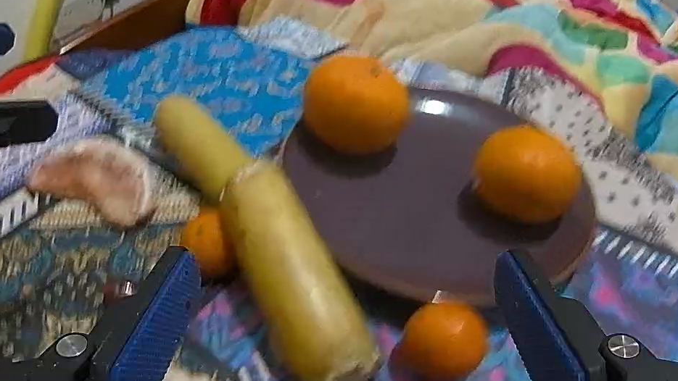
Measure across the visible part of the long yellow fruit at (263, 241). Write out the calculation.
True span ≈ 3.6 cm
Endpoints: (236, 256), (309, 217)
Span in the image = sqrt((309 - 236)^2 + (256 - 217)^2) = 83 px
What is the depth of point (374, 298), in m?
0.21
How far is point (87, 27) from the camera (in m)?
1.18
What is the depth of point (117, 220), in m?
0.23
